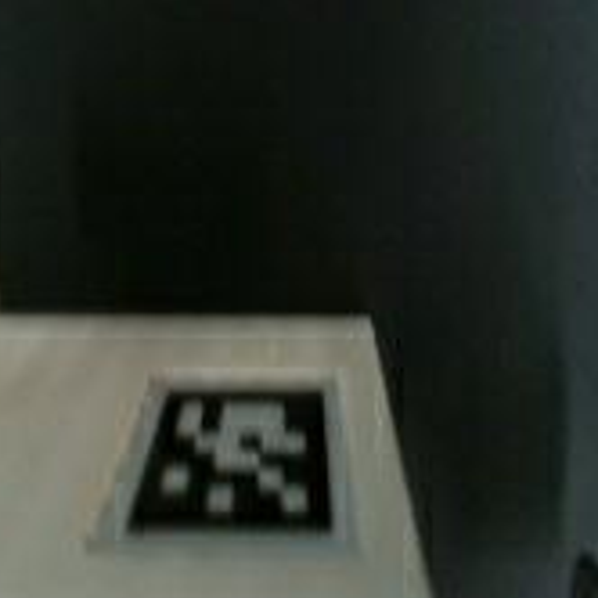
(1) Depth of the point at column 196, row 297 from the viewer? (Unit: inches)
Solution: Roughly 3.4 inches from the viewpoint.
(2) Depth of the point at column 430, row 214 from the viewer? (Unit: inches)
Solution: Roughly 3.3 inches from the viewpoint.
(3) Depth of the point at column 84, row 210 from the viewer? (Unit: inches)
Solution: Roughly 3.3 inches from the viewpoint.
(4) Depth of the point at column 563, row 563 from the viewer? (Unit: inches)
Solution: Roughly 3.7 inches from the viewpoint.
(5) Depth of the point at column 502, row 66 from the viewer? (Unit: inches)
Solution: Roughly 3.2 inches from the viewpoint.
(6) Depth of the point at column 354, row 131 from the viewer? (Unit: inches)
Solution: Roughly 3.3 inches from the viewpoint.
